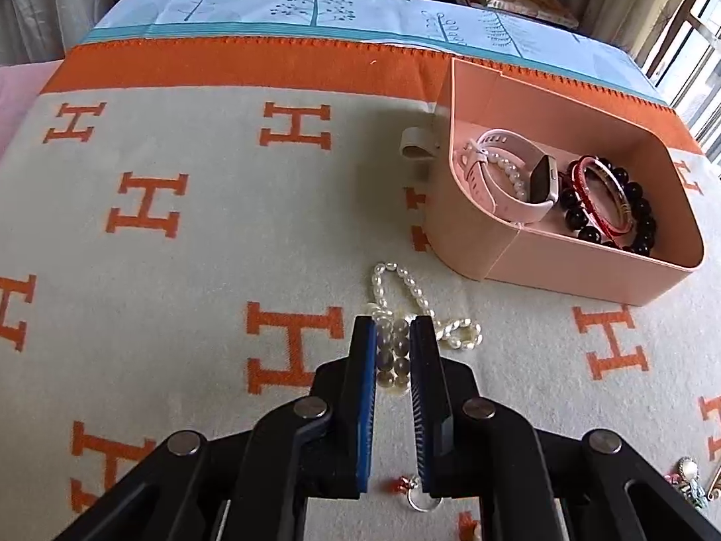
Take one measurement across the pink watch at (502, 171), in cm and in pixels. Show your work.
True size ≈ 6.2 cm
Opposite edges: (465, 147), (554, 205)
Size in pixels = √((554 - 465)² + (205 - 147)²) = 106 px
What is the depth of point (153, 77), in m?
0.266
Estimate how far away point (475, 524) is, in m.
0.139
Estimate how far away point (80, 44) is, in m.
0.283
